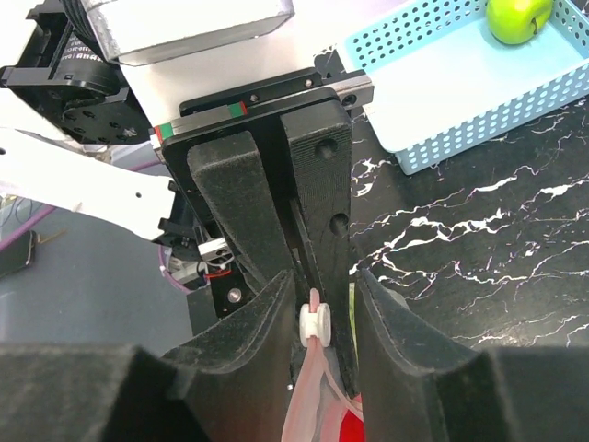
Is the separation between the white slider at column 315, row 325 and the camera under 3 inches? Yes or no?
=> No.
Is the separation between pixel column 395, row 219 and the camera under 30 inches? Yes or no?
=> Yes.
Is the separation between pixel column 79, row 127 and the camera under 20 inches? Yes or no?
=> Yes.
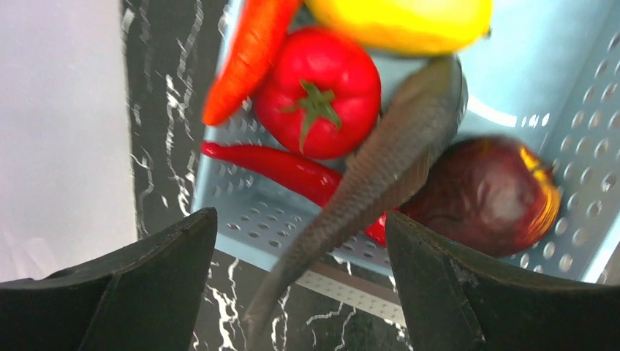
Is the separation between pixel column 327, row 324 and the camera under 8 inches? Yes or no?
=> No.
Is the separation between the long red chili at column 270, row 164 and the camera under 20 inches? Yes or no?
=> Yes.
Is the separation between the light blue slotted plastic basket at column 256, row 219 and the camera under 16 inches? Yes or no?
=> Yes.
